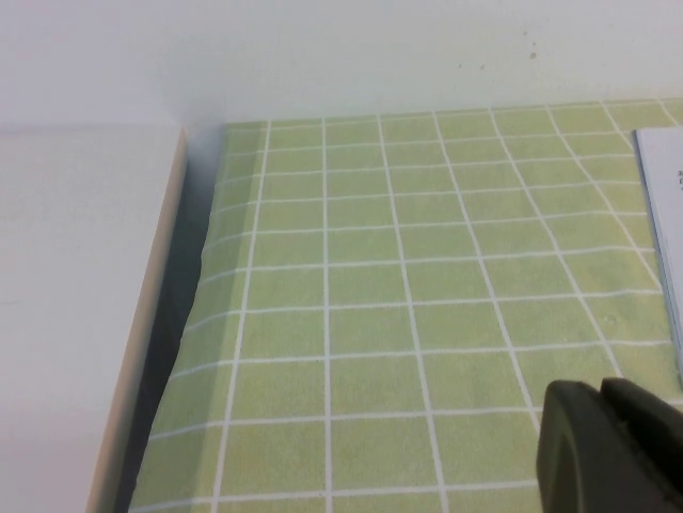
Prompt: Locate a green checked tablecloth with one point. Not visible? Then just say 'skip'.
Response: <374, 321>

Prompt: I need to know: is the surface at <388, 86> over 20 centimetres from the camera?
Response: Yes.

